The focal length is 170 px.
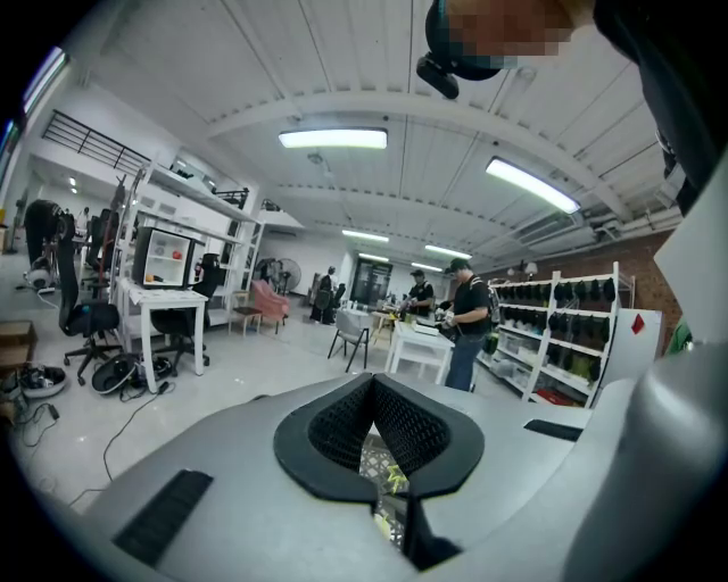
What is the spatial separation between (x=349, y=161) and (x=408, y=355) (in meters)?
2.543

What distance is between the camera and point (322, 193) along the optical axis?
9.669 ft

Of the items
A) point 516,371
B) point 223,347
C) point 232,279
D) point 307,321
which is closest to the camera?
point 223,347

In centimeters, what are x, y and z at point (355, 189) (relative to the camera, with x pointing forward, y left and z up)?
(273.1, 21.3, 176.5)

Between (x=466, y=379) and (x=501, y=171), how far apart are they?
2.163 m

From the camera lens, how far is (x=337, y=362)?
88.18 inches

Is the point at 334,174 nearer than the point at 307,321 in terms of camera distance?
Yes

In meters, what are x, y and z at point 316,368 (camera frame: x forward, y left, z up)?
(1.925, 0.615, -0.949)

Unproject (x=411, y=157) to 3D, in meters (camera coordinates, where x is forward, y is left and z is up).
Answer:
(1.754, -0.529, 1.625)

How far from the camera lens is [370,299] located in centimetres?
457.5

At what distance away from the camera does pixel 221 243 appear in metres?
3.814

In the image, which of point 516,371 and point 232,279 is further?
point 232,279

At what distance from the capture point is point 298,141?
1.344m

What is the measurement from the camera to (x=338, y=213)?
3.804 metres

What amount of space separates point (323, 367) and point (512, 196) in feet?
11.187

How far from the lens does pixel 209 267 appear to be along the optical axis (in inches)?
53.24

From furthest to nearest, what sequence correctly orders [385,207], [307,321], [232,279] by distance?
[307,321] → [385,207] → [232,279]

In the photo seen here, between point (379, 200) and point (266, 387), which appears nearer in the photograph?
point (266, 387)

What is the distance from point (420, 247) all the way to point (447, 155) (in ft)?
9.524

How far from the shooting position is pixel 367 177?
2.341m

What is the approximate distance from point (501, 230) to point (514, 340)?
1976 millimetres

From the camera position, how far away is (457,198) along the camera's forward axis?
229.3 centimetres

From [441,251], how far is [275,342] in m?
3.944
